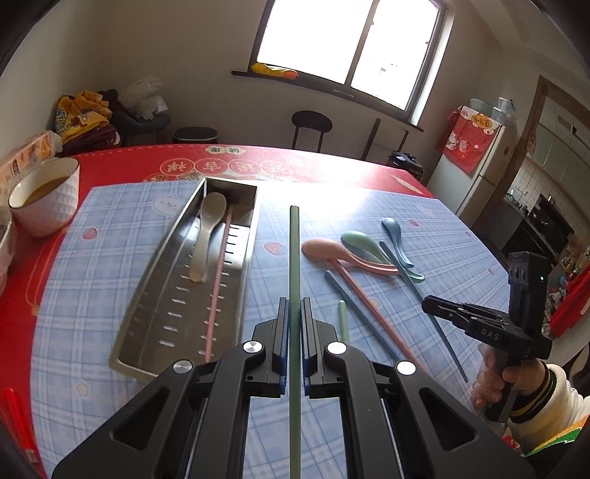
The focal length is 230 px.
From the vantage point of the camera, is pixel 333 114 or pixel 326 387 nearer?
pixel 326 387

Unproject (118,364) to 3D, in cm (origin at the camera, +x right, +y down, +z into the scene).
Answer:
(-12.3, 8.4, 10.7)

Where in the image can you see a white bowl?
(44,195)

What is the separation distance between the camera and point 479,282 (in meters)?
0.369

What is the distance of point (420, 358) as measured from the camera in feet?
0.704

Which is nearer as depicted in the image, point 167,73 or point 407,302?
point 407,302

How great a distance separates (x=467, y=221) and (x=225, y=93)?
215.3cm

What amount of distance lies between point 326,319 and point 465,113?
7.086 ft

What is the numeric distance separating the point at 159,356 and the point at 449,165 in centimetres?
219.3

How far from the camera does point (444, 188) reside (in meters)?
1.637

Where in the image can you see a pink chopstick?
(215,293)

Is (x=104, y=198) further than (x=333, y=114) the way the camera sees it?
No

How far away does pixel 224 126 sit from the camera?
1.096m

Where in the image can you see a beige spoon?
[207,232]

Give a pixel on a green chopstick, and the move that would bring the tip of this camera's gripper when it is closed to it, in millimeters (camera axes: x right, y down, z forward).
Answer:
(294,251), offset (1, -31, 23)

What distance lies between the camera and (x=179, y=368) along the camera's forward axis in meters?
0.063

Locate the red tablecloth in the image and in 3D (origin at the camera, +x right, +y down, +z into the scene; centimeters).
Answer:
(295, 162), at (0.6, -20.7, 54.5)

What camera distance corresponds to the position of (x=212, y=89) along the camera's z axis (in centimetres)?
93.0

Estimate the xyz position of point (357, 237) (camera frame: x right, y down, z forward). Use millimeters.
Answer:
(97, -12, 335)

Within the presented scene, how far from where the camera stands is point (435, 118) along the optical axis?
147.7 cm

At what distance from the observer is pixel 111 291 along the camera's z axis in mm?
180

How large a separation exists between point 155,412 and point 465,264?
567mm

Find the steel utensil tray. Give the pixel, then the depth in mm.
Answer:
(155, 273), 183 mm
